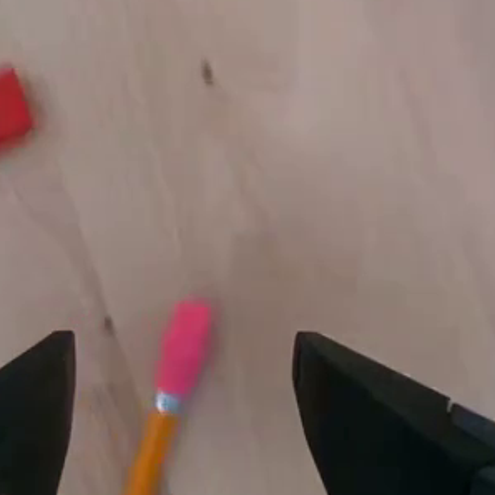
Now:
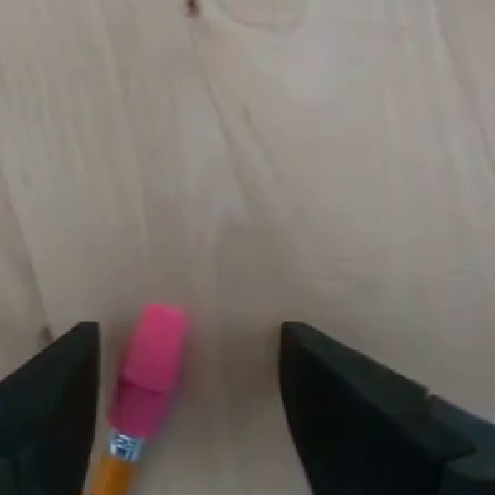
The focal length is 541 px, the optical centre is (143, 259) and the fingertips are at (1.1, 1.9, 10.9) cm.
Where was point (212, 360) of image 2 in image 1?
[231, 339]
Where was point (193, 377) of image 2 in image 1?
[219, 353]
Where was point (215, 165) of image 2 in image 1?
[228, 194]
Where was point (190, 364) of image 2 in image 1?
[216, 342]
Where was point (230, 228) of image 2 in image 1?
[242, 240]
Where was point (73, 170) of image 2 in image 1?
[123, 202]
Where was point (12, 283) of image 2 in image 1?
[81, 285]
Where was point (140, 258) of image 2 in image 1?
[176, 264]
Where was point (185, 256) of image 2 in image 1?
[209, 262]
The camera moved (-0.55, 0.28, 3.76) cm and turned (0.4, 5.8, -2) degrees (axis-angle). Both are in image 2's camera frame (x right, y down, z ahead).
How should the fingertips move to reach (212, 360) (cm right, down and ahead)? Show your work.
In image 1: (231, 339)
Lens distortion: small
With the camera's turn undone = (231, 339) rotated by (-0.4, -5.8, 2) degrees = (173, 344)
Shift in x = 173 - 212 = -39 px
Pixels from centre = 173 - 143 = 30 px
Depth = (focal length * move right - pixels from centre * move ahead) / shift = (541 * (-0.55) - 30 * 3.76) / (-39) = (-297.55 - 112.8) / (-39) = -410.35 / (-39) = 10.5 cm
Right of the camera = (x - centre x) * depth / focal length = (212 - 143) * 10.5 / 541 = 1.3 cm
Down from the camera = (y - centre y) * depth / focal length = (360 - 259) * 10.5 / 541 = 2.0 cm
From the fingertips = (right, down, depth) - fingertips = (1.3, 2.0, 10.5) - (1.1, 1.9, 10.9) = (0.2, 0.1, -0.4) cm
Is that point where the fingertips would close? yes
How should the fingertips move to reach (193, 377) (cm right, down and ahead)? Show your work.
In image 1: (219, 353)
Lens distortion: small
With the camera's turn undone = (219, 353) rotated by (-0.4, -5.8, 2) degrees = (160, 358)
Shift in x = 160 - 193 = -33 px
Pixels from centre = 160 - 143 = 17 px
Depth = (focal length * move right - pixels from centre * move ahead) / shift = (541 * (-0.55) - 17 * 3.76) / (-33) = (-297.55 - 63.92) / (-33) = -361.47 / (-33) = 11.0 cm
Right of the camera = (x - centre x) * depth / focal length = (193 - 143) * 11.0 / 541 = 1.0 cm
Down from the camera = (y - centre y) * depth / focal length = (377 - 259) * 11.0 / 541 = 2.4 cm
From the fingertips = (right, down, depth) - fingertips = (1.0, 2.4, 11.0) - (1.1, 1.9, 10.9) = (-0.1, 0.5, 0.1) cm
Is that point where the fingertips would close? yes
